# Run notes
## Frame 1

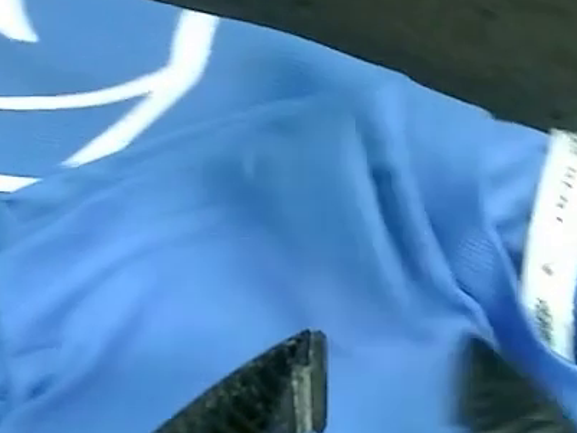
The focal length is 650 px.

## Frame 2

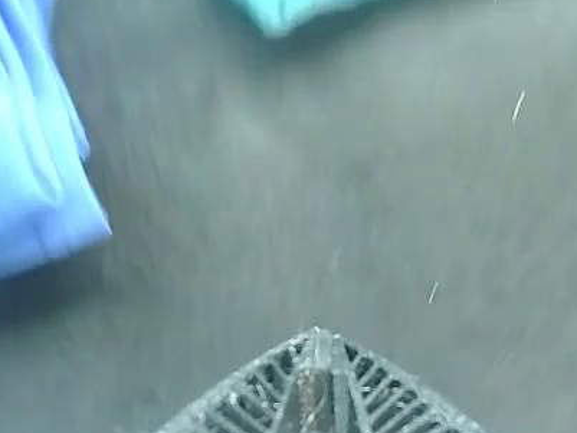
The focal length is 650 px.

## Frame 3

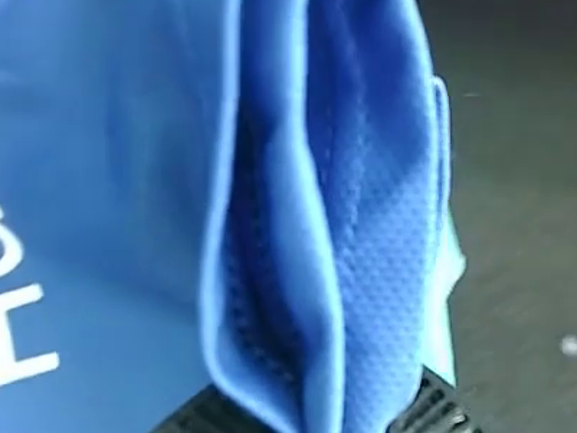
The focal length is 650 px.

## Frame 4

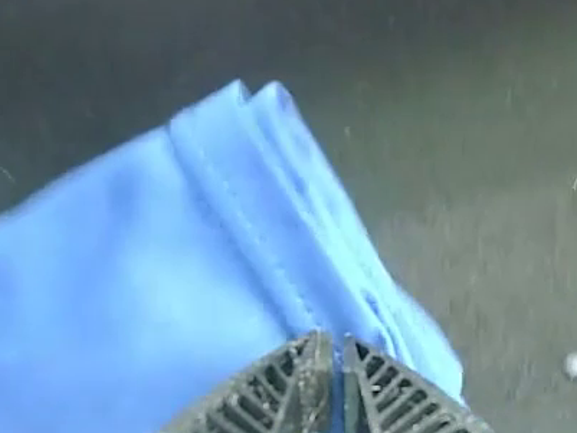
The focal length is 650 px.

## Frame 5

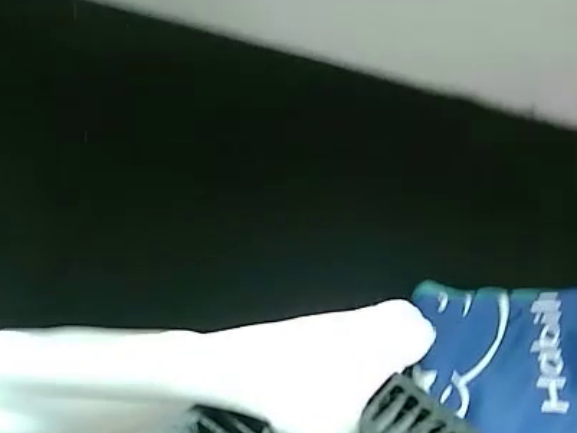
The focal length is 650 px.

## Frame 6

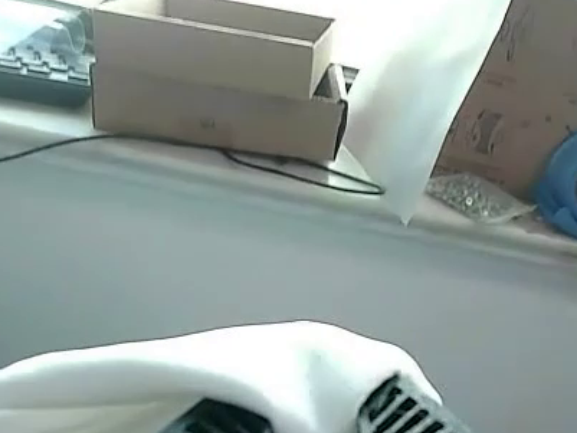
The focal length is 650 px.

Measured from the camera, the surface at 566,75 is 19.5 inches away.
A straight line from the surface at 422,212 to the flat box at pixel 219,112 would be 6.9 inches long.
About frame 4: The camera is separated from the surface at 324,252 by 5.1 inches.
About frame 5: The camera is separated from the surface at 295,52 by 20.1 inches.
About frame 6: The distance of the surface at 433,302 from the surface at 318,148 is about 6.5 inches.
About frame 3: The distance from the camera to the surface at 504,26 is 10.0 inches.
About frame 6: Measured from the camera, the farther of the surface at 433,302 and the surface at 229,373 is the surface at 433,302.
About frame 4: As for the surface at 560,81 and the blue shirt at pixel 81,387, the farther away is the surface at 560,81.
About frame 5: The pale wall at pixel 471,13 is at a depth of 16.0 inches.
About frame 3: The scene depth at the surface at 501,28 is 10.0 inches.
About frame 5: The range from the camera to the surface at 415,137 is 18.9 inches.
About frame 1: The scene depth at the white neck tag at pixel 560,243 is 5.5 inches.
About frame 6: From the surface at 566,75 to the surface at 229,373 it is 18.3 inches.
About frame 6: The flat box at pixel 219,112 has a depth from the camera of 20.4 inches.
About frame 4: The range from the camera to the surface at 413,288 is 7.2 inches.
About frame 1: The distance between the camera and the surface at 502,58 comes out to 6.5 inches.
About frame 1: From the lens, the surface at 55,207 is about 6.2 inches away.
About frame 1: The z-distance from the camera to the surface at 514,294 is 5.4 inches.
